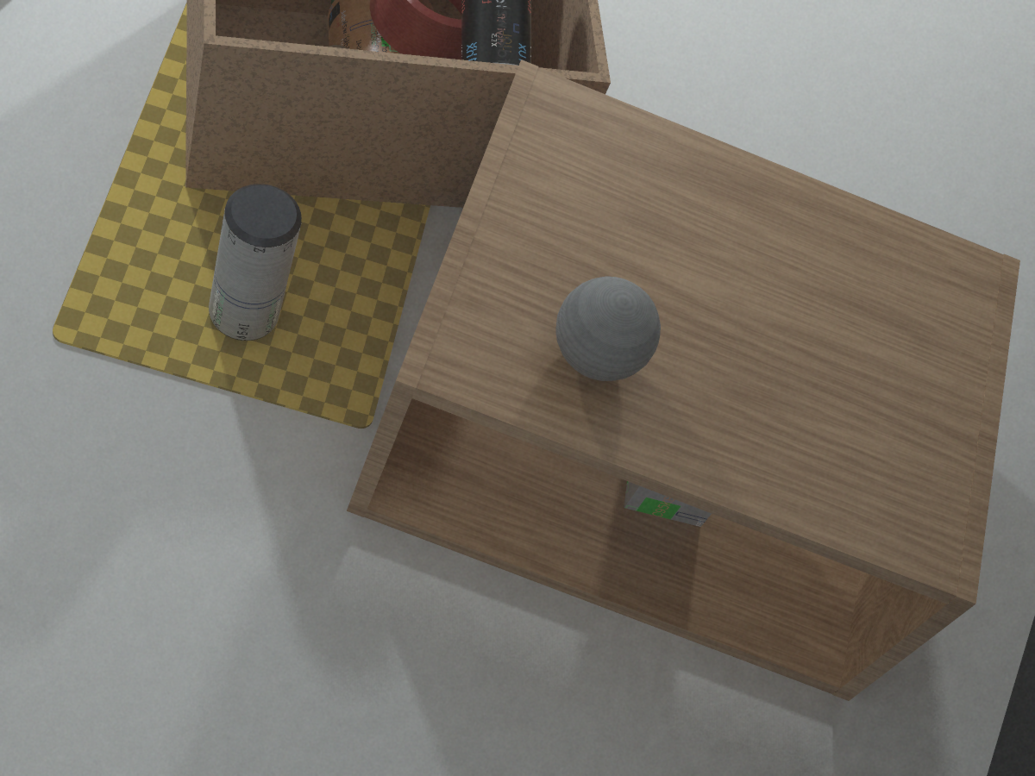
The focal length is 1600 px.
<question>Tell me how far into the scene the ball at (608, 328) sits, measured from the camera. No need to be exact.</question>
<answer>99 centimeters</answer>
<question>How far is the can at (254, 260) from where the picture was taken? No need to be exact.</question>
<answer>111 centimeters</answer>
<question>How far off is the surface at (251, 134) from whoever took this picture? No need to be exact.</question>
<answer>121 centimeters</answer>
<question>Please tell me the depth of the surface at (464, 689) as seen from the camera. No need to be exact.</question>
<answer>112 centimeters</answer>
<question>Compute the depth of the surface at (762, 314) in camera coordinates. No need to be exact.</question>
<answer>110 centimeters</answer>
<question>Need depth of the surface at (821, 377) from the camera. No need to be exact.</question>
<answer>109 centimeters</answer>
